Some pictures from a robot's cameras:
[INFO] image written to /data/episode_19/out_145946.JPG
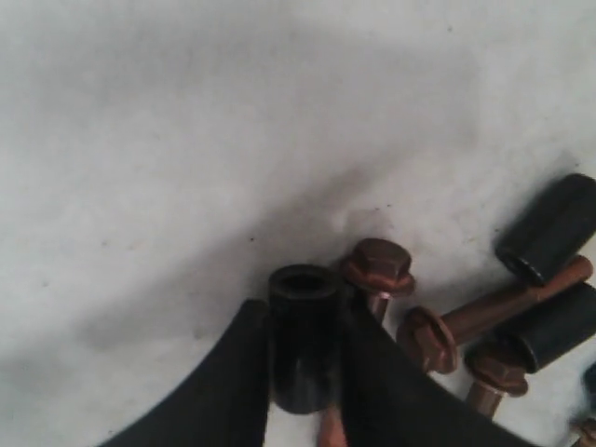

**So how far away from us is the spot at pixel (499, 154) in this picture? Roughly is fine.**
around 15 centimeters

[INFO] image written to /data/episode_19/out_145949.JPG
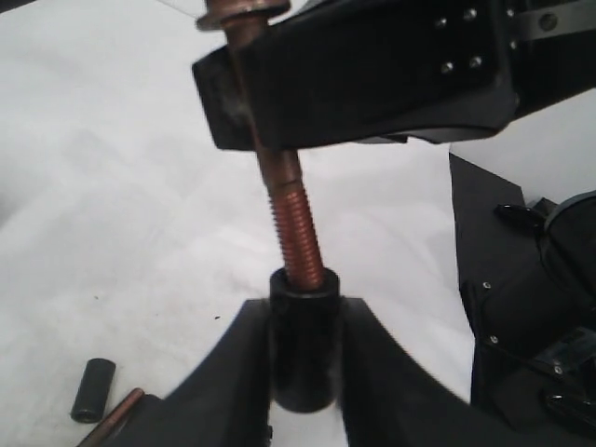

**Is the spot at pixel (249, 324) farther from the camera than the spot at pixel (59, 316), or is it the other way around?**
the spot at pixel (59, 316)

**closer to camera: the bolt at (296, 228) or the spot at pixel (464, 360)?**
the bolt at (296, 228)

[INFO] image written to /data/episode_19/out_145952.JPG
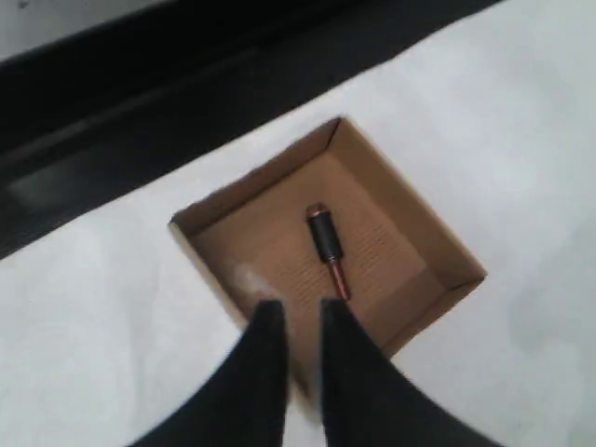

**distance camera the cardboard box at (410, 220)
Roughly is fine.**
around 37 centimeters

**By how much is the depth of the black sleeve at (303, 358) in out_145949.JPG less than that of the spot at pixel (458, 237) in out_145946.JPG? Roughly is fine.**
5 centimeters

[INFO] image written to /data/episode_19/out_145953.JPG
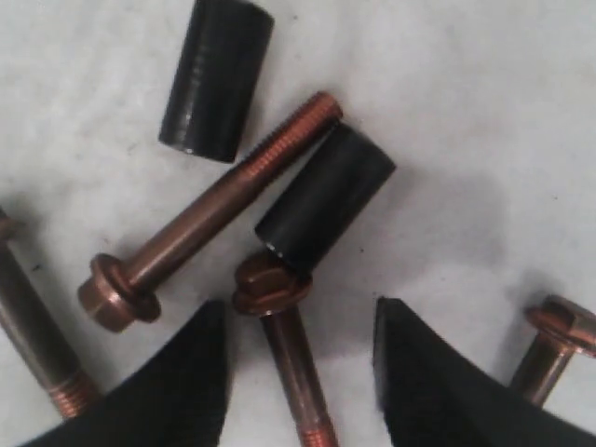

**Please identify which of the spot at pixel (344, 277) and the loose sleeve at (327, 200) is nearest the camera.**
the loose sleeve at (327, 200)

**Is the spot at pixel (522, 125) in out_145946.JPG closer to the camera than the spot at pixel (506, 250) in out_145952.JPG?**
yes

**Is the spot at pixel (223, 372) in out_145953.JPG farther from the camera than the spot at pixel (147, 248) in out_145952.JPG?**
no

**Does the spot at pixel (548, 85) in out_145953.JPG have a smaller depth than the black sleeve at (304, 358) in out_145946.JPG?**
no

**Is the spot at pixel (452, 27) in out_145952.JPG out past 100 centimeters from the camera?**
no

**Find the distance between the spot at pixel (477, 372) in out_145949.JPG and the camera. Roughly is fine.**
around 42 centimeters

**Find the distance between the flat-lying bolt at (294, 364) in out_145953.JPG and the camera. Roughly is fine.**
around 12 centimeters

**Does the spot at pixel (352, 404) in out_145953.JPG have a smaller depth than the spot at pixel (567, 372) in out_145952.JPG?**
yes

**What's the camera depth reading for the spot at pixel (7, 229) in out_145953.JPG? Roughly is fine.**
around 10 centimeters

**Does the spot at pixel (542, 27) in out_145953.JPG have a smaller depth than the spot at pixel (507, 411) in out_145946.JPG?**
yes

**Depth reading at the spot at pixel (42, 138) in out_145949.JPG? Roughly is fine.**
around 42 centimeters

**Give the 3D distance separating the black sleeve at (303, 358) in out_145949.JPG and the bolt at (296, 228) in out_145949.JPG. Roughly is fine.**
around 3 centimeters

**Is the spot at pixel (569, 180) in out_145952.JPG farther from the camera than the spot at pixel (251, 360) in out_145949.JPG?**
yes

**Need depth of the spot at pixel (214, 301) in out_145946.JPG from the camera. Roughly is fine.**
around 13 centimeters

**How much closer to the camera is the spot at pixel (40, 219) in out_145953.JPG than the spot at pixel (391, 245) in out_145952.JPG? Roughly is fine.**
27 centimeters

